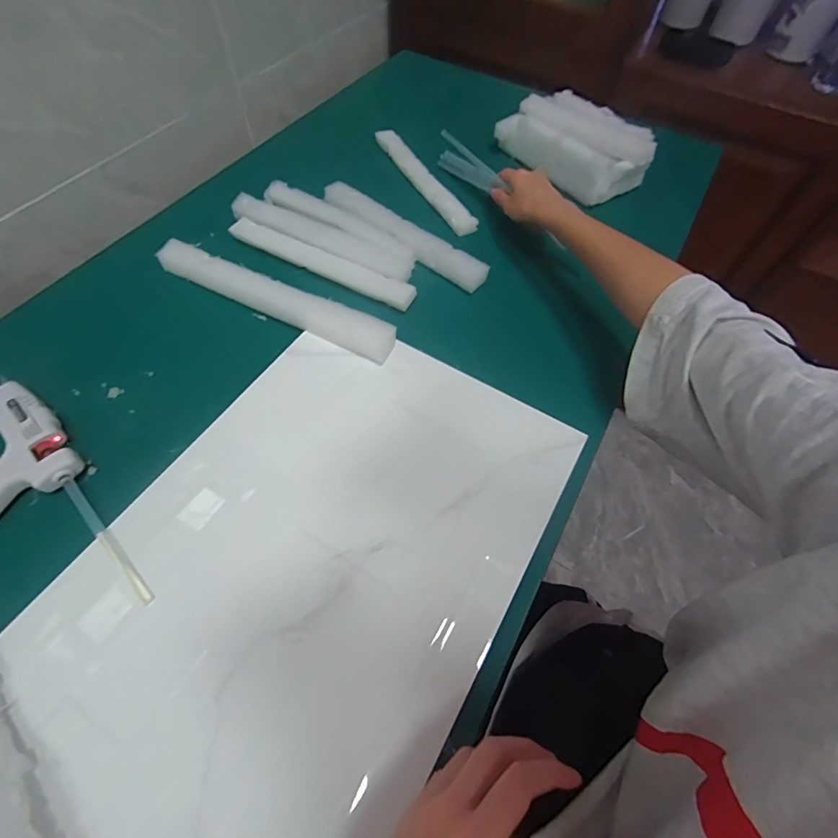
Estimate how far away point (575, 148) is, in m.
0.575
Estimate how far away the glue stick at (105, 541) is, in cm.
33.7
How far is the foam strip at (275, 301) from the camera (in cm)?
46.2
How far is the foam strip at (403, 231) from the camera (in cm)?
52.7
